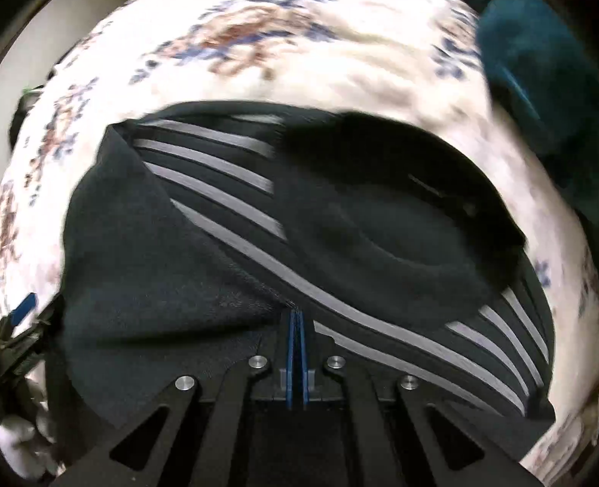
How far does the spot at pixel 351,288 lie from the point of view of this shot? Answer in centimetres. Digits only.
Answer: 14
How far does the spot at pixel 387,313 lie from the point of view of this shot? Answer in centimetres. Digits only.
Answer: 14
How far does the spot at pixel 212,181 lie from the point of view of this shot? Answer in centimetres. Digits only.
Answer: 16
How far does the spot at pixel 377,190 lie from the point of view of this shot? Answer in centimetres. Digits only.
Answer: 15
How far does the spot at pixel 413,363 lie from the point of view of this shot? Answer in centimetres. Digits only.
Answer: 14
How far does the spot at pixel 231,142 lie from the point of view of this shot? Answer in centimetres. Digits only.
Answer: 16
